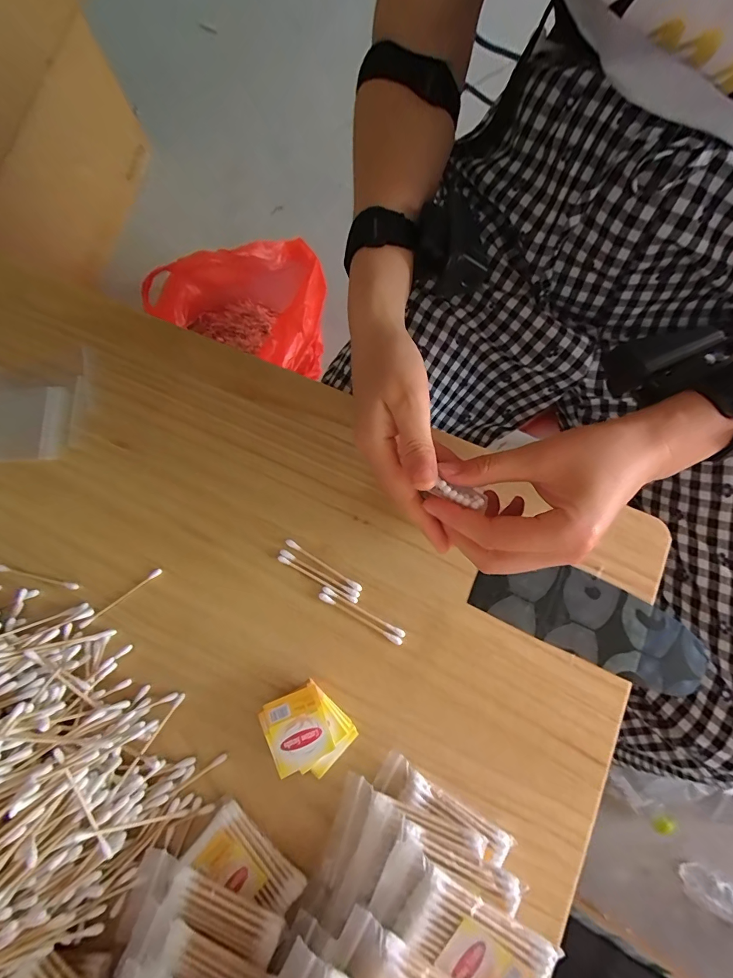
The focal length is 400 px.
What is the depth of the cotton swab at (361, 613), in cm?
30.8
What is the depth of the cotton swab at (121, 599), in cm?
31.4
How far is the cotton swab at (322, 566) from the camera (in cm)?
31.7
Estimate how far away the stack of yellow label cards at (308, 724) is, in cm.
28.0
